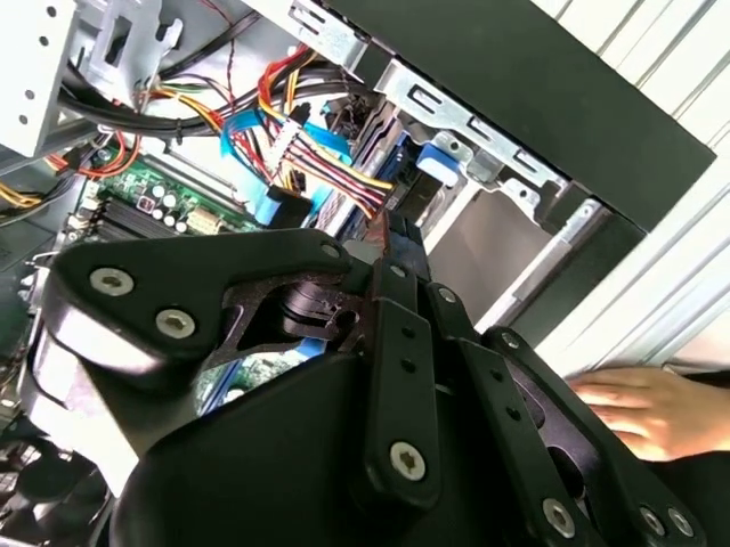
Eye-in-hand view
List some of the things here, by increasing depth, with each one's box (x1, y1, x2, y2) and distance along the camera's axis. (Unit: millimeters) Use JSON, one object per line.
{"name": "multicolored wire bundle", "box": [230, 46, 392, 219], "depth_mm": 174}
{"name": "black cable", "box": [59, 63, 342, 138], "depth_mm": 216}
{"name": "black cable", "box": [59, 80, 371, 140], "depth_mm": 236}
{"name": "black cable", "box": [159, 10, 261, 81], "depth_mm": 280}
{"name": "multicolored wire bundle", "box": [46, 131, 140, 179], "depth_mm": 306}
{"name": "green circuit board", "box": [82, 162, 258, 232], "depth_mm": 325}

